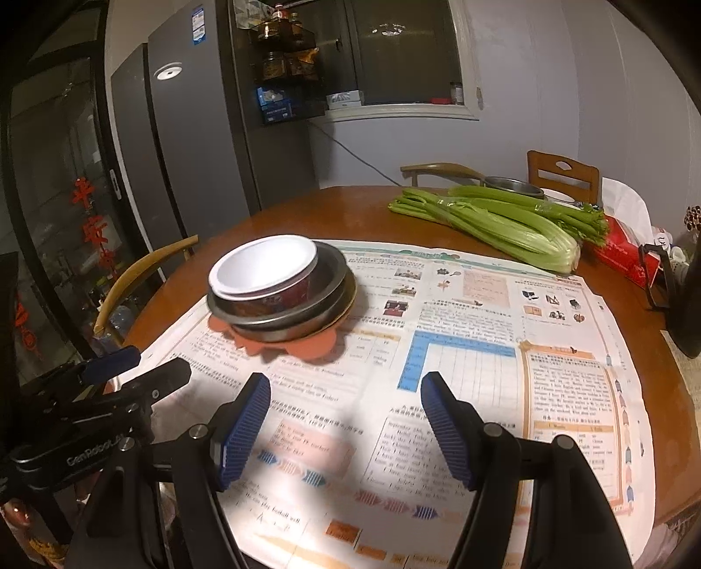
How far off is the fridge at pixel (189, 145) from whoever took this picture?
32.5 inches.
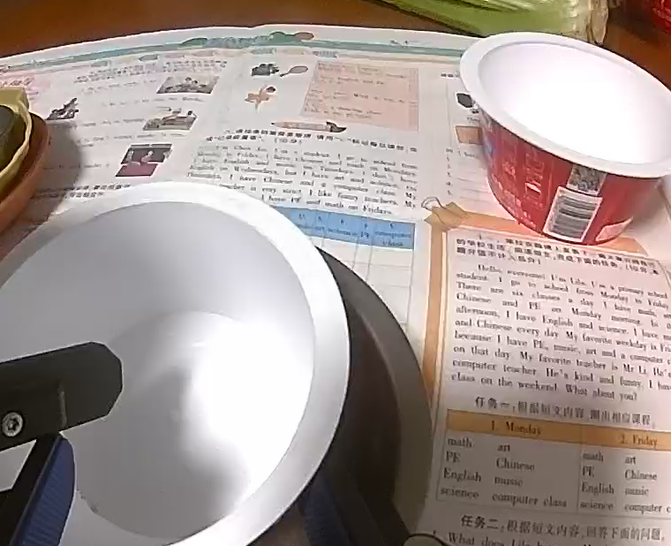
How far off is the newspaper at pixel (546, 395) from whoever took this picture?
6.7 inches.
